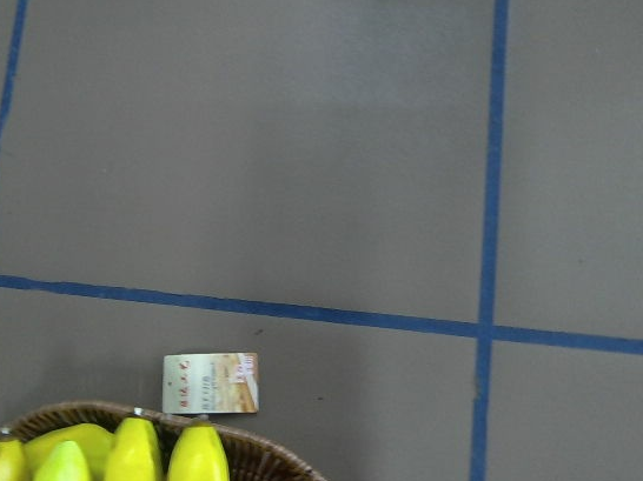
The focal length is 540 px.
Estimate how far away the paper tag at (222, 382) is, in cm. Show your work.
Physical span ≈ 7.2 cm
Edges: (163, 384), (257, 382)
Span in the image = sqrt((257 - 163)^2 + (384 - 382)^2) = 94 px
Distance from the camera = focal length * physical span / span in the image = 540 * 7.2 / 94 = 41.4 cm
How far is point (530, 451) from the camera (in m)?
0.365
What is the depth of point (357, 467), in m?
0.382
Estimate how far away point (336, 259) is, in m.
0.403
